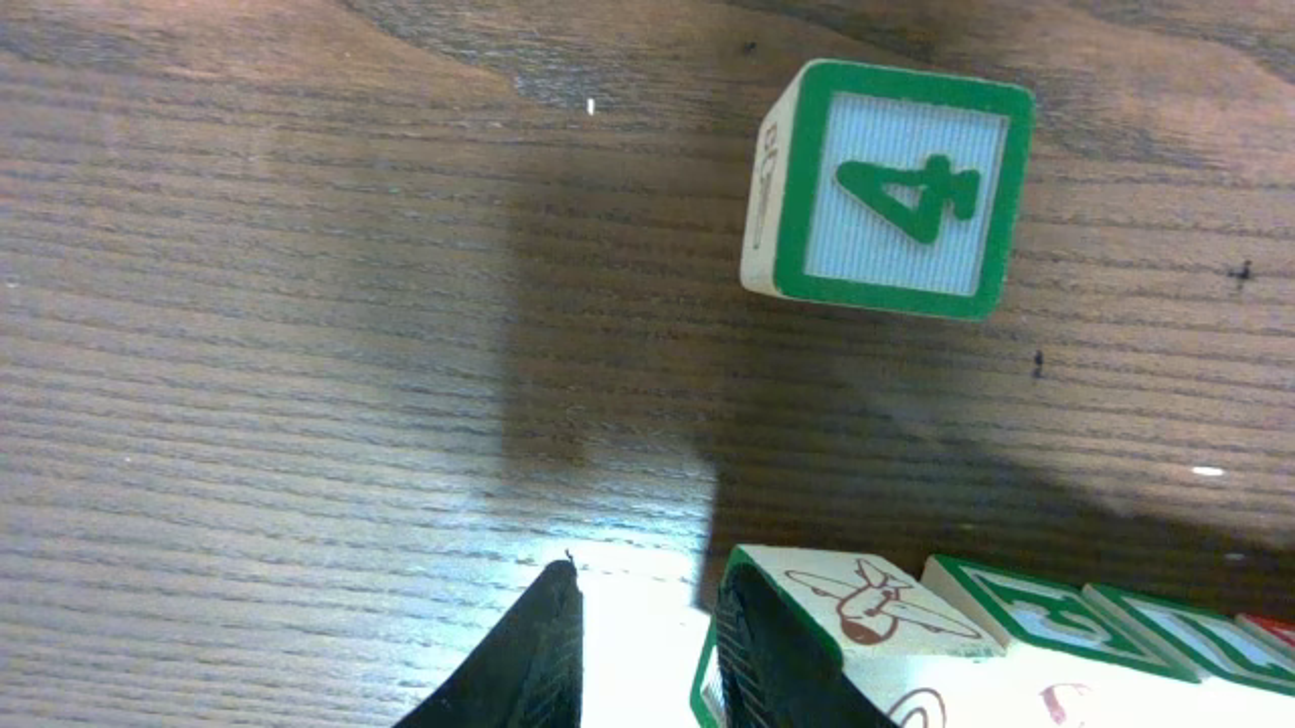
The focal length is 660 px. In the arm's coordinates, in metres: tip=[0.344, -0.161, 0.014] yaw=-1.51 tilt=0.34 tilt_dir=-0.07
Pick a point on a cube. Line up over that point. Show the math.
Cube: at (893, 148)
Going straight down, the gripper lands at: (640, 534)
Offset right in the image ≈ 0.030 m
Offset up in the image ≈ 0.062 m
Image right, in the arm's axes = (cos(yaw), sin(yaw)) = (cos(-1.51), sin(-1.51)) = (0.061, -0.998)
Image up, in the arm's axes = (-sin(yaw), cos(yaw)) = (0.998, 0.061)
Move = offset right × image right + offset up × image up = 0.030 × (0.061, -0.998) + 0.062 × (0.998, 0.061) = (0.064, -0.026) m
Target = tip + move = (0.344, -0.161) + (0.064, -0.026) = (0.408, -0.187) m
Distance to move = √(0.064² + (-0.026)²) = 0.069 m
Lined up to begin with (within 0.02 m)? 0.069 ≥ 0.02, so no
